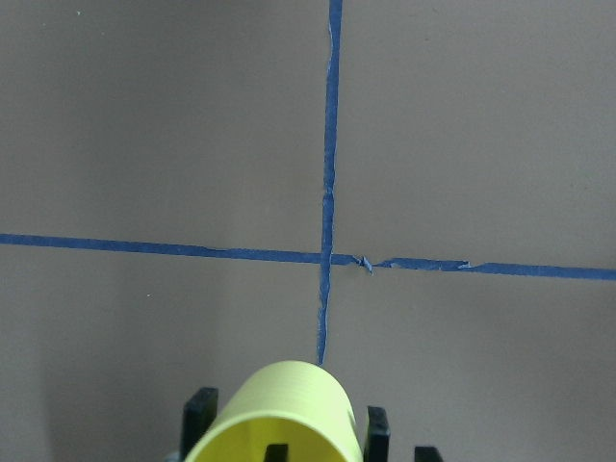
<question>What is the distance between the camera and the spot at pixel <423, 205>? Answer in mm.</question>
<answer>384 millimeters</answer>
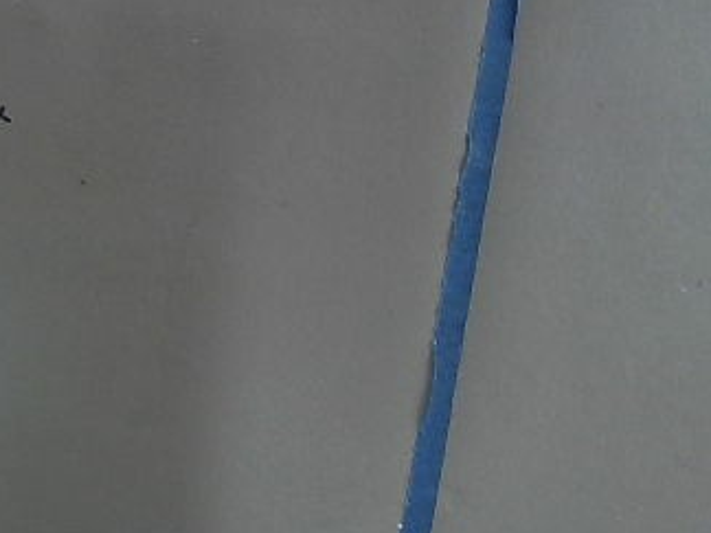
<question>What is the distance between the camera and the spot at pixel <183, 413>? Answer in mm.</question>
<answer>353 millimeters</answer>
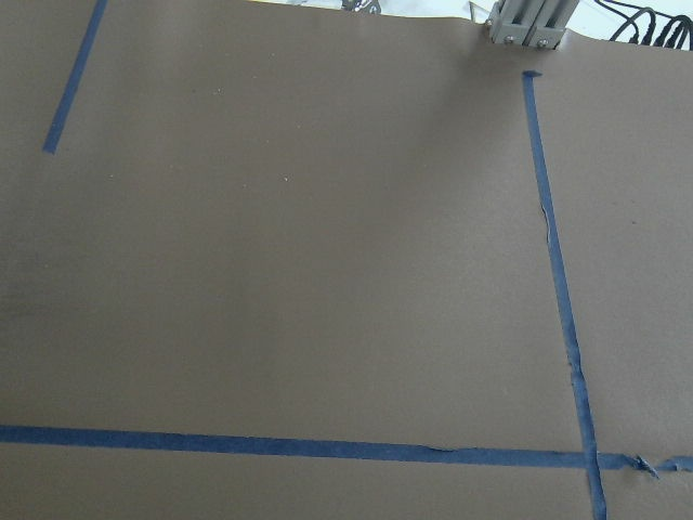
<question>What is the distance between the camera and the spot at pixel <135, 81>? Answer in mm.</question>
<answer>424 millimeters</answer>
